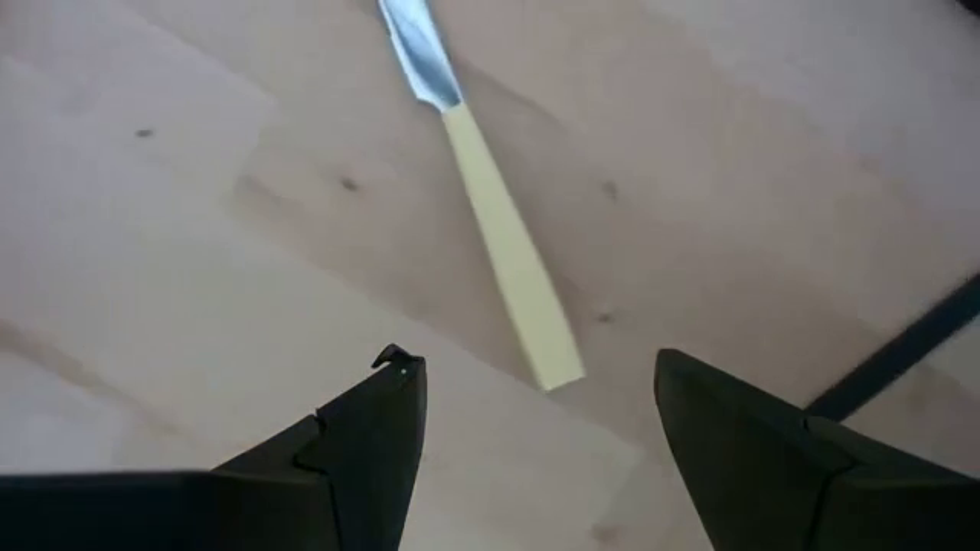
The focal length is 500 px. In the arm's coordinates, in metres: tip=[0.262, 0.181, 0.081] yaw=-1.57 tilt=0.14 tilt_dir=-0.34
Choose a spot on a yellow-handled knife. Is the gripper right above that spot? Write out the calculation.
Yellow-handled knife: at (493, 230)
Spot straight below the gripper: (510, 280)
Offset right in the picture ≈ -0.007 m
Offset up in the picture ≈ 0.020 m
Picture right, in the arm's axes = (cos(yaw), sin(yaw)) = (cos(-1.57), sin(-1.57)) = (0.001, -1.000)
Picture up, in the arm's axes = (-sin(yaw), cos(yaw)) = (1.000, 0.001)
Move = offset right × picture right + offset up × picture up = -0.007 × (0.001, -1.000) + 0.020 × (1.000, 0.001) = (0.020, 0.007) m
Goal = tip + move = (0.262, 0.181) + (0.020, 0.007) = (0.282, 0.188) m
Length of the move = √(0.020² + 0.007²) = 0.021 m
Lined up (within 0.02 m)? 0.021 ≥ 0.02, so no
